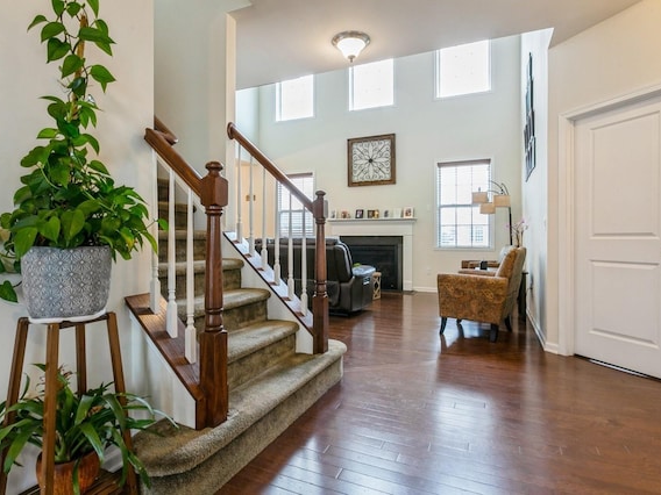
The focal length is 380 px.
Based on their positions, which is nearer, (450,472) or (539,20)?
(450,472)

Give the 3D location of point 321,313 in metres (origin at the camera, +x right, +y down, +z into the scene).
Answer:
(-0.06, 0.44, 2.52)

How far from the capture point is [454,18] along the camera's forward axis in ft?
9.79

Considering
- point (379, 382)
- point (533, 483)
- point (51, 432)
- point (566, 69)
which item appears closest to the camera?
point (51, 432)

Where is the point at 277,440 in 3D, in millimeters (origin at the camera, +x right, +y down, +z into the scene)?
(-260, 950, 1858)

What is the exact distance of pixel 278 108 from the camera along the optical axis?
28.0ft

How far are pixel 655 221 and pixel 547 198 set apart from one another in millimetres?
819

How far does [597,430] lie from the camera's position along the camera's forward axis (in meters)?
1.96

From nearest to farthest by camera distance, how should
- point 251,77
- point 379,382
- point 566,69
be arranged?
point 379,382, point 566,69, point 251,77

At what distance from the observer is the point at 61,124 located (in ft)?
3.55

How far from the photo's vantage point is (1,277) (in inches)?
48.2

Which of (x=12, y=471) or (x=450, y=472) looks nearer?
(x=12, y=471)

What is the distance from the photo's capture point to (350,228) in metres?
7.65

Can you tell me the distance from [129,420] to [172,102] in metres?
2.60

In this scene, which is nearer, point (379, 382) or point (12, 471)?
point (12, 471)

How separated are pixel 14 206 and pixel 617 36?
12.4ft

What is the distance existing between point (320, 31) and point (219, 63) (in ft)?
2.98

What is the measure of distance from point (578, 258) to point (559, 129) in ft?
3.59

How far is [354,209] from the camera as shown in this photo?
779 centimetres

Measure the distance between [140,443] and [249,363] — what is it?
0.68 metres

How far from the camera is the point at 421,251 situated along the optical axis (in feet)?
23.8

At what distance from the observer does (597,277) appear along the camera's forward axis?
305cm

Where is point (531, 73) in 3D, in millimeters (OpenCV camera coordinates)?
(2464, -2138, 4707)
